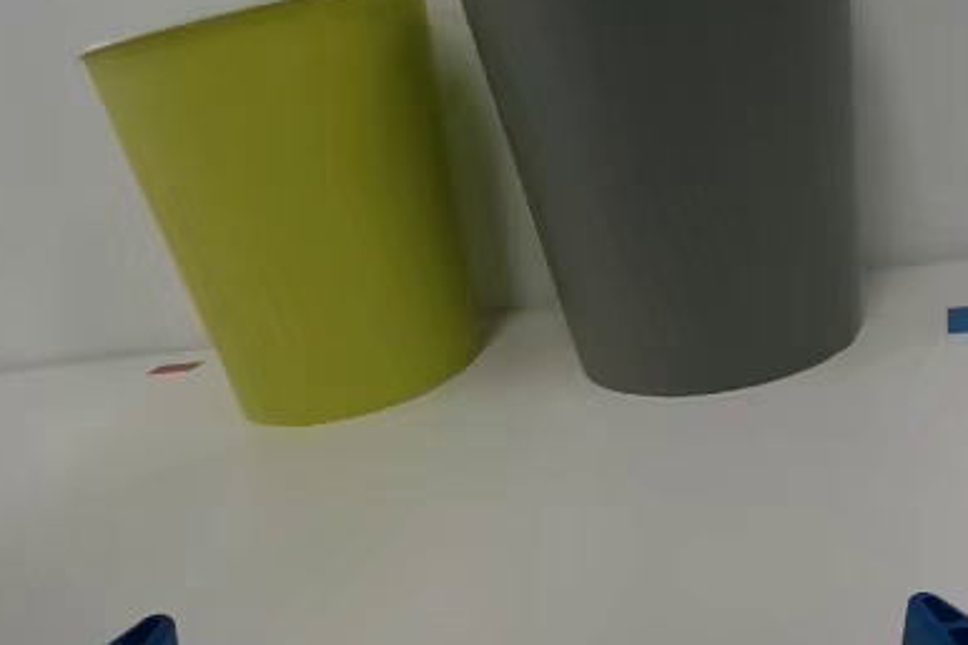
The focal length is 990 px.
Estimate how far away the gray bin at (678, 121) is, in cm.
47.7
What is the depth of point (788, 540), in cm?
35.3
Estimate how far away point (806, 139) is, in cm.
45.0
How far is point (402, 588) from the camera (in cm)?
38.2
